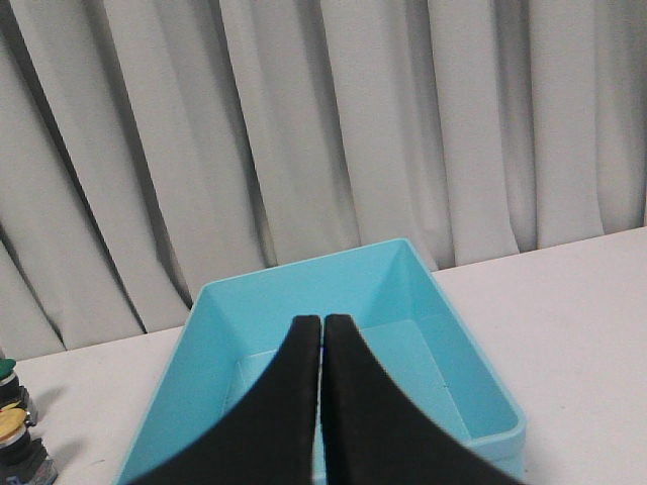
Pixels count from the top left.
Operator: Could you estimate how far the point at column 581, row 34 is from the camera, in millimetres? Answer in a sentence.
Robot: The camera is separated from the point at column 581, row 34 by 559 millimetres.
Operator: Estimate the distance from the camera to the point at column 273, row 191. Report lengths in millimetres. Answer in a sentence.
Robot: Seen from the camera, the point at column 273, row 191 lies at a depth of 619 millimetres.
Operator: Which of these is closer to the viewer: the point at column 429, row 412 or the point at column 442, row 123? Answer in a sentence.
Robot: In the depth comparison of the point at column 429, row 412 and the point at column 442, row 123, the closer one is the point at column 429, row 412.
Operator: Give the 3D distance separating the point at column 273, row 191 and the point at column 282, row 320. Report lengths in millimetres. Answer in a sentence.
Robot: The segment joining the point at column 273, row 191 and the point at column 282, row 320 has a length of 161 millimetres.
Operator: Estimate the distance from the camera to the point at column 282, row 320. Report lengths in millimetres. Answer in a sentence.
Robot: The point at column 282, row 320 appears at a camera distance of 568 millimetres.
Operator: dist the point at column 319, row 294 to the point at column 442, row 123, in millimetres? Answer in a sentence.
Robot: The estimated distance from the point at column 442, row 123 to the point at column 319, row 294 is 257 millimetres.
